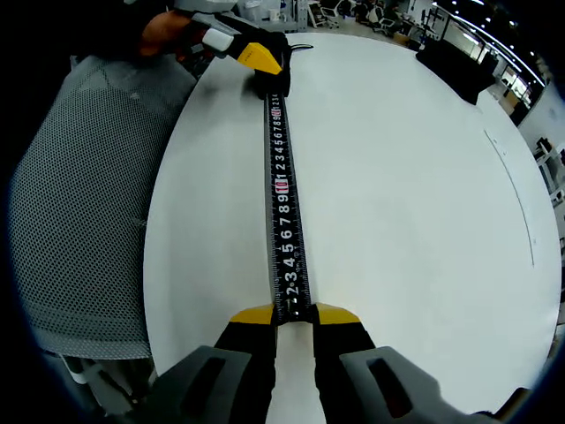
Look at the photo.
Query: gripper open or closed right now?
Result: The gripper is nearly closed, with its fingers around the end of the strip.
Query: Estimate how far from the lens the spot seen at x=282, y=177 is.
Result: 14.8 cm.
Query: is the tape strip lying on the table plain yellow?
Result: No, it's black with white numbers.
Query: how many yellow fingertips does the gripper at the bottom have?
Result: It has two yellow fingertips.
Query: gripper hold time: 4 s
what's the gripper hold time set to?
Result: 4 s
